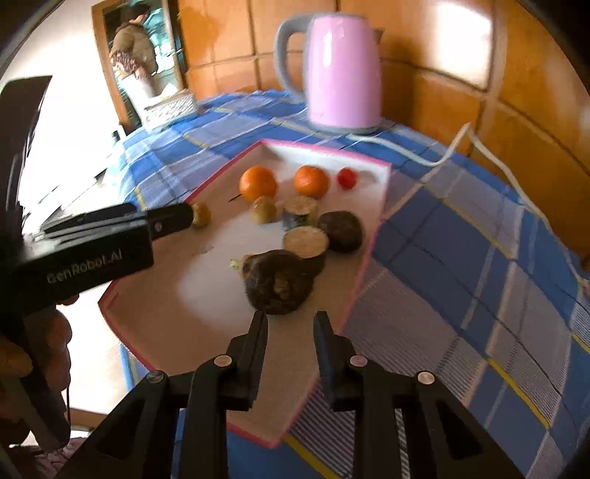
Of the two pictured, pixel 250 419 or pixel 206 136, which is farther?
pixel 206 136

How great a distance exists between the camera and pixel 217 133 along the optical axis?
432 mm

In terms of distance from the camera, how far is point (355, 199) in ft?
0.80

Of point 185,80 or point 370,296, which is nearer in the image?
point 370,296

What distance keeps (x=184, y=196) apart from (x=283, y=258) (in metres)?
0.21

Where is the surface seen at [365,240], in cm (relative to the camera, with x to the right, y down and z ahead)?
(6.9, -1.6, 20.1)

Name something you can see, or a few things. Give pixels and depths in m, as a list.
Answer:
- small red fruit (347,178): 0.241 m

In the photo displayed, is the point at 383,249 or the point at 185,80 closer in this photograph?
the point at 383,249

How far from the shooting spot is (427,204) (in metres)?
0.24

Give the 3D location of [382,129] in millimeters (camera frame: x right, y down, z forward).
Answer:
(186, -258, 379)

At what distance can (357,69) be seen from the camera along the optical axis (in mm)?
265

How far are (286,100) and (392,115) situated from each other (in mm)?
314

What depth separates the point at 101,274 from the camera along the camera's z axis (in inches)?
2.57

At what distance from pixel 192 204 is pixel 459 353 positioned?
0.30 meters

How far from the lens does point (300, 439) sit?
113mm

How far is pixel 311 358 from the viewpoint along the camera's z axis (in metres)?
0.15

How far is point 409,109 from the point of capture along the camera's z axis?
38.0 centimetres

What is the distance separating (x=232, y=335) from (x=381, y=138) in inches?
15.86
